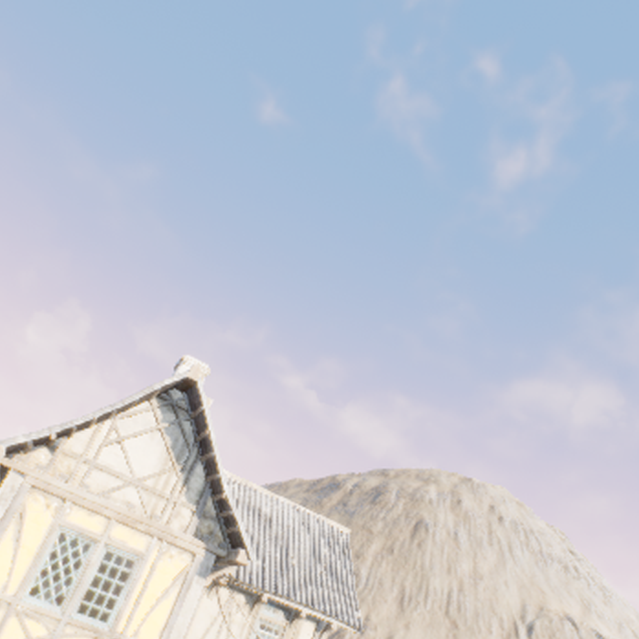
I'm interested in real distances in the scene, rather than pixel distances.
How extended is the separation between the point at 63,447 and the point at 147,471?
1593 millimetres

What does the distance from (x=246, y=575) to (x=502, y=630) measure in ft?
212

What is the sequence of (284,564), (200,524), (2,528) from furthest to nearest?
(284,564), (200,524), (2,528)

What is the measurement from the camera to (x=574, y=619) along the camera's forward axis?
233 feet

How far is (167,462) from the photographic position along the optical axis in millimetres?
11460

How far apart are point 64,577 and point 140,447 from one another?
2.67 meters

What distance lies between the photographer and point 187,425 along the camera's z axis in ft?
39.2

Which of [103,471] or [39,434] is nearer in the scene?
[39,434]

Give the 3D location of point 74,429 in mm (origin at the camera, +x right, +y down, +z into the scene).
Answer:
(-4348, 2024, 10261)

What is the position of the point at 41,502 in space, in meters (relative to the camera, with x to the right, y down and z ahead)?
(-5.00, 3.35, 10.21)

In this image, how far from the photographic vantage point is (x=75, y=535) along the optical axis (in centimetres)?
1025

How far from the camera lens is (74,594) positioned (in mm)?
9812

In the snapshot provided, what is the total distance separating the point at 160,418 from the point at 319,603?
6.97 m

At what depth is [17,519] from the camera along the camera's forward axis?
32.6 ft

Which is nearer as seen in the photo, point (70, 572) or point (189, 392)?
point (70, 572)

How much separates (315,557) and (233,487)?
315 centimetres

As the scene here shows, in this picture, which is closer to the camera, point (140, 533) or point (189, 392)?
point (140, 533)

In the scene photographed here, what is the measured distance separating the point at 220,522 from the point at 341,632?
5700cm

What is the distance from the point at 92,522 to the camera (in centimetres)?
1045

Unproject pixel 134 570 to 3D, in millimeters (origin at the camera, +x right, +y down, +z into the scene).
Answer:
(-3462, 4746, 10438)

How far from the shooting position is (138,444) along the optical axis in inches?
447

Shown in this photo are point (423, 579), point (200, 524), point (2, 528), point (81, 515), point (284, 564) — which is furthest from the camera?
point (423, 579)

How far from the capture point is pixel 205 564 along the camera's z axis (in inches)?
435
